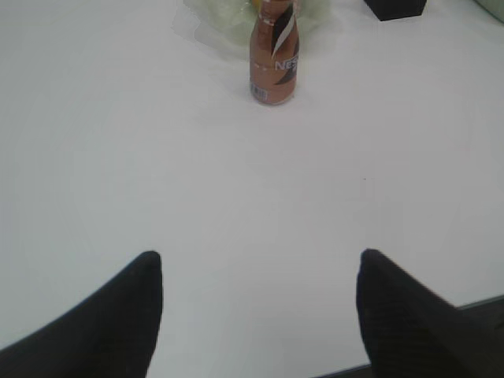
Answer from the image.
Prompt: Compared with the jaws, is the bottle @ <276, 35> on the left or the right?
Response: Right.

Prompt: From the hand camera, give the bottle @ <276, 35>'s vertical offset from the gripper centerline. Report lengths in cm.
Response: 6.3 centimetres up.

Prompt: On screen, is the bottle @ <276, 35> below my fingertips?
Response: No.

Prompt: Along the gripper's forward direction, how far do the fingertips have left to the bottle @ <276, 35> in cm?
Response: 34.2 centimetres.

